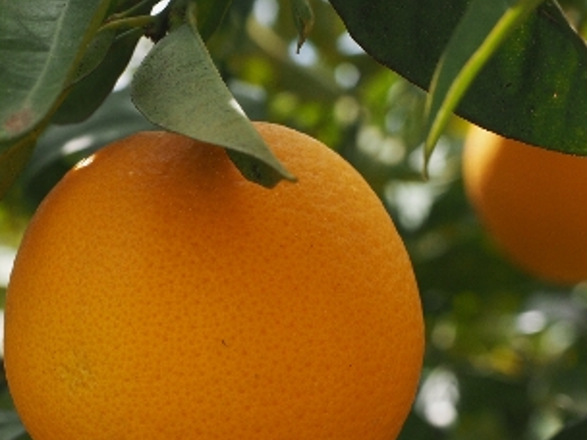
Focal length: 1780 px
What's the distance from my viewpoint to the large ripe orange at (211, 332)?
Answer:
335 mm
